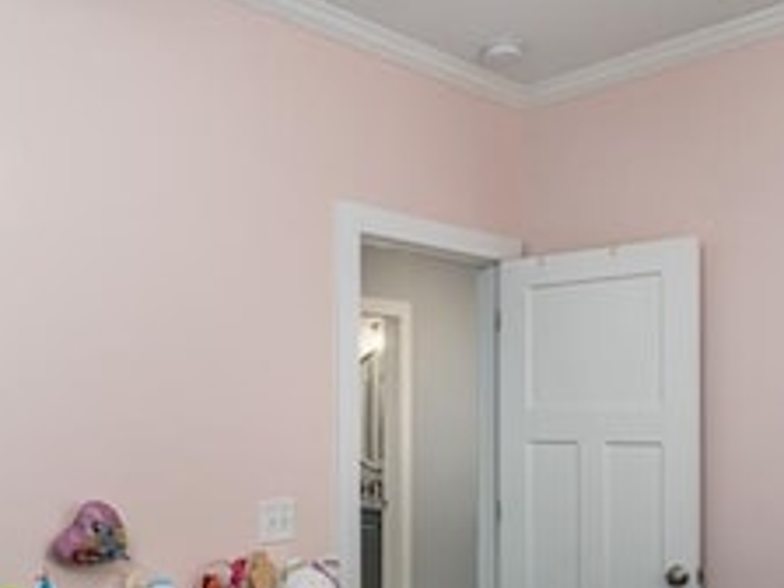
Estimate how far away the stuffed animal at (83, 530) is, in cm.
211.9
